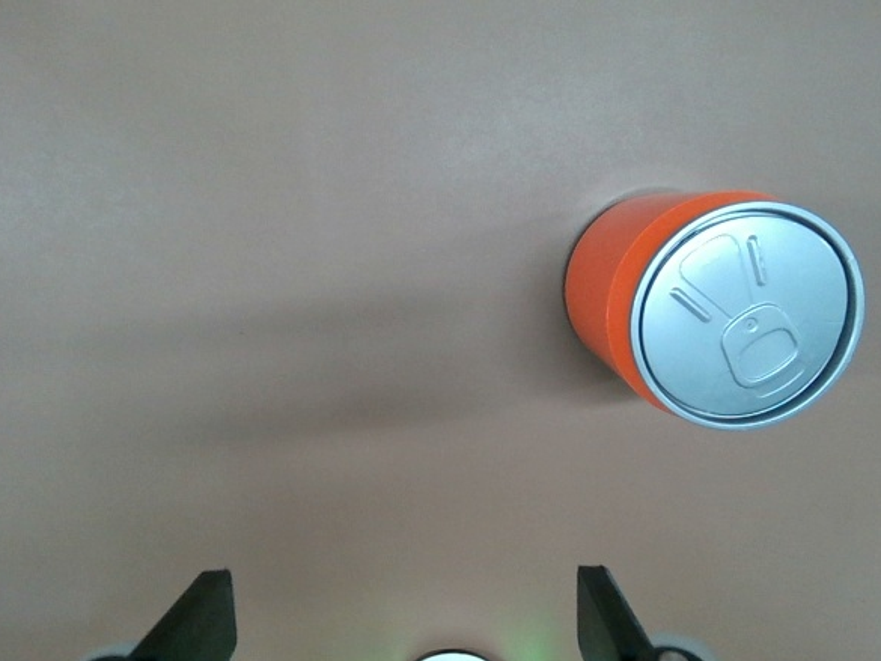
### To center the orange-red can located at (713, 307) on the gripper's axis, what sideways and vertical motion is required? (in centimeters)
20.2 right, 7.0 up

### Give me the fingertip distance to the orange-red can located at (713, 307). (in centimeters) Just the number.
33.2

